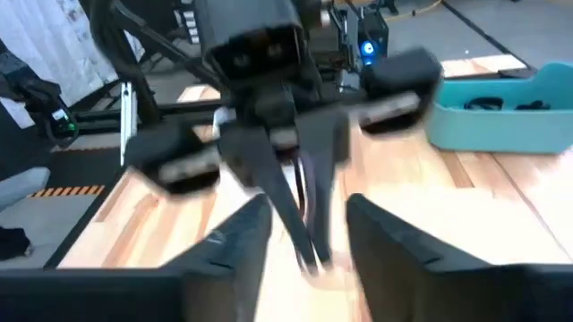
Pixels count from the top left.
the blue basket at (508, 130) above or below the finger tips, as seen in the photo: Above.
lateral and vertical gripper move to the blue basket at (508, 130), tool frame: 11.0 inches to the right and 1.7 inches down.
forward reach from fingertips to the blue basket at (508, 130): 10.6 inches.
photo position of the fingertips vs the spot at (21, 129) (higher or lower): Lower.
